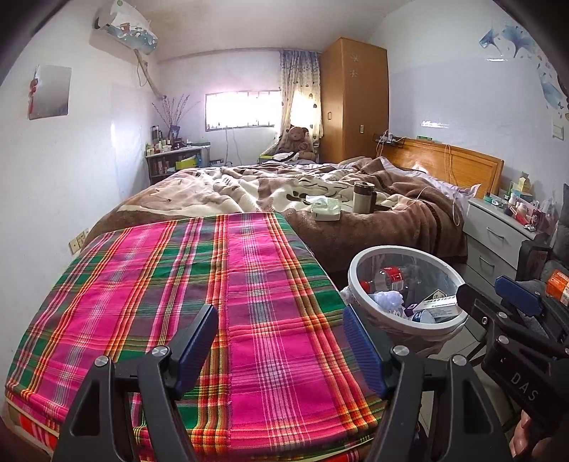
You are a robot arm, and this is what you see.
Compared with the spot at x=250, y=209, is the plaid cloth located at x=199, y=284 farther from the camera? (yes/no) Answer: No.
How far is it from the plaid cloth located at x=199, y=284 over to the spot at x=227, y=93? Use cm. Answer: That's roughly 276.4cm.
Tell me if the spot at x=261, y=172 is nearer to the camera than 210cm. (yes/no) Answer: Yes.
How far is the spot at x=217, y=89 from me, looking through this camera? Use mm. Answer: 2099mm.
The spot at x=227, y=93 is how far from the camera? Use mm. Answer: Somewhere near 2157mm.
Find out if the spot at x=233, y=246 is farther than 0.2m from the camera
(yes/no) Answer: Yes.
